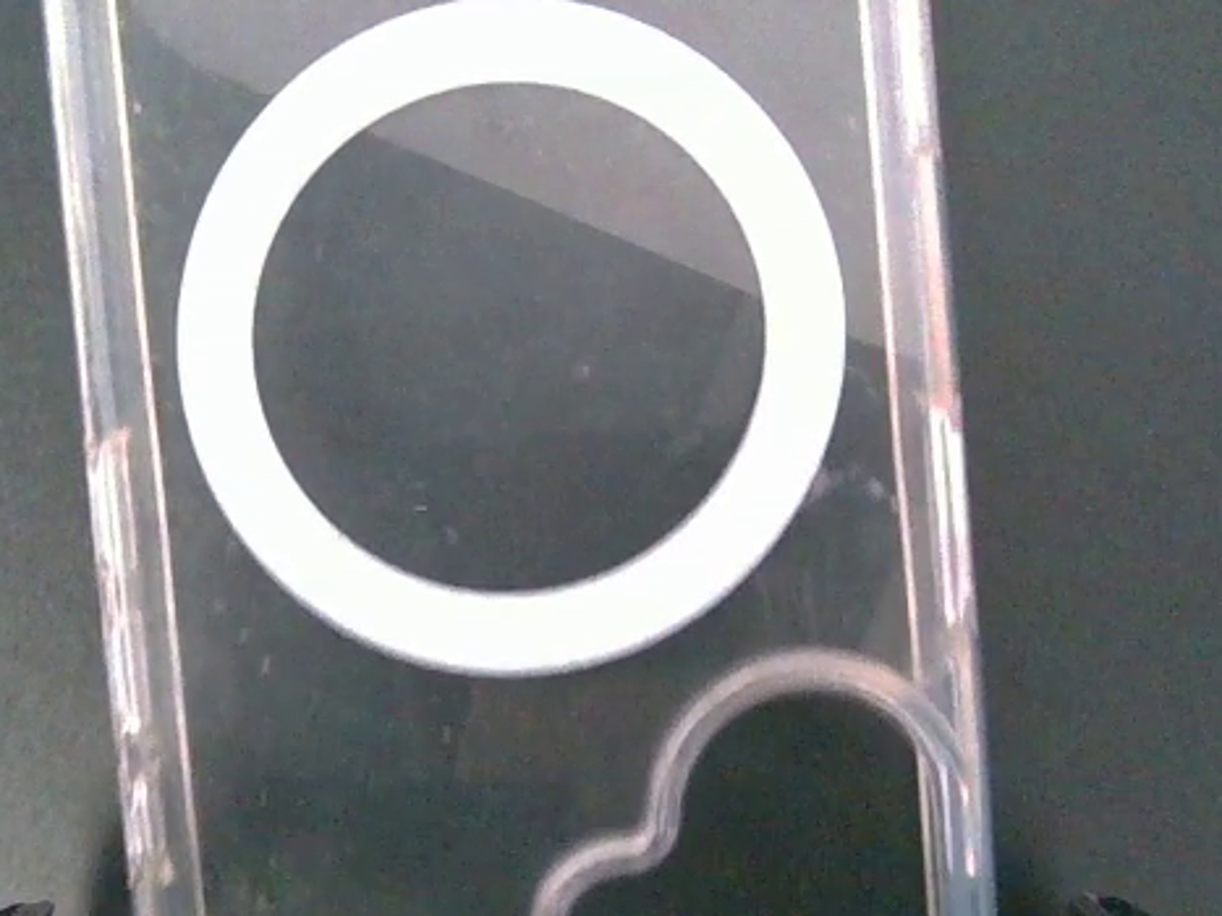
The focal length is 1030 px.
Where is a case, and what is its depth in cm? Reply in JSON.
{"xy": [527, 480], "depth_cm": 9.4}
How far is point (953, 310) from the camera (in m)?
0.092
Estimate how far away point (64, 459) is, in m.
0.099
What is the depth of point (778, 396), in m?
0.092
